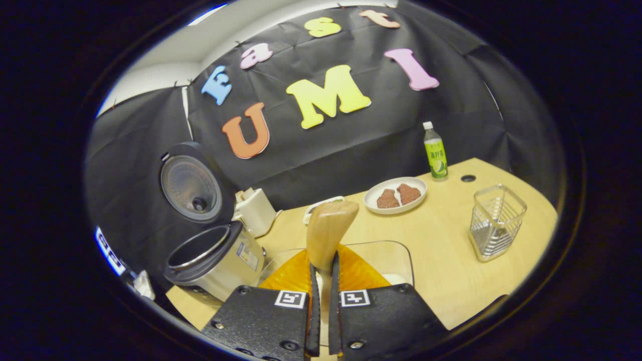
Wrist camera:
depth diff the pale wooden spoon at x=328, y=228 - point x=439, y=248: -13.3 cm
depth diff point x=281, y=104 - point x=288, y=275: 62.2 cm
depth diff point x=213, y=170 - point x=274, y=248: -12.0 cm
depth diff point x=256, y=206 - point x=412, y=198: 15.0 cm
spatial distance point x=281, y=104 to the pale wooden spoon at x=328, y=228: 80.8 cm
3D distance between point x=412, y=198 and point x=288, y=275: 44.7 cm
